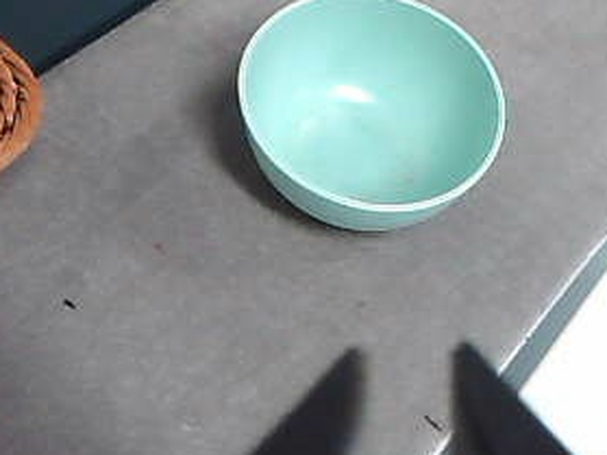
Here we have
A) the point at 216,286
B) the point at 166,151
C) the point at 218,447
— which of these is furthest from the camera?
the point at 166,151

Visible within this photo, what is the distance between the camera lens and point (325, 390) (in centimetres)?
11.0

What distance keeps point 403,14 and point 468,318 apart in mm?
148

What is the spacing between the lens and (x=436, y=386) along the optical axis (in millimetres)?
426

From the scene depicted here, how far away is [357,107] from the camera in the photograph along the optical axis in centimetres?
48.5

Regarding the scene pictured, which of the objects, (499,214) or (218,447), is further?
(499,214)

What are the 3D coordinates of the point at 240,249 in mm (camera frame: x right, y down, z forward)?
(-28, 9, 446)

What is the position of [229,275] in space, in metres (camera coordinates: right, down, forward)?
(-0.032, 0.020, 0.439)

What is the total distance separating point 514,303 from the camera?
0.450m

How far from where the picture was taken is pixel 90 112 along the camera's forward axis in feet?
1.544

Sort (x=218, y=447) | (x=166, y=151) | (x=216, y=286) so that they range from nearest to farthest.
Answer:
(x=218, y=447), (x=216, y=286), (x=166, y=151)

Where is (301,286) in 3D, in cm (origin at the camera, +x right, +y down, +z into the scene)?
(-0.1, 2.6, 44.1)

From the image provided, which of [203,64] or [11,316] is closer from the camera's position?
[11,316]

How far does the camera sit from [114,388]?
409 millimetres

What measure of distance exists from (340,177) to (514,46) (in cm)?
13.7

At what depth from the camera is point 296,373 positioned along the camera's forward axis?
0.422 metres

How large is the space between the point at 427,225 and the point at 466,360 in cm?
34.4

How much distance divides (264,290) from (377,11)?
143 mm

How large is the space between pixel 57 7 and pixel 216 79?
0.278 feet

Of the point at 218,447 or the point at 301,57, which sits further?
the point at 301,57

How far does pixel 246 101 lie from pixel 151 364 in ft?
0.382

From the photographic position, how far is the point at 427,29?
1.537ft

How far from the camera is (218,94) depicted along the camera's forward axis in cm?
48.6
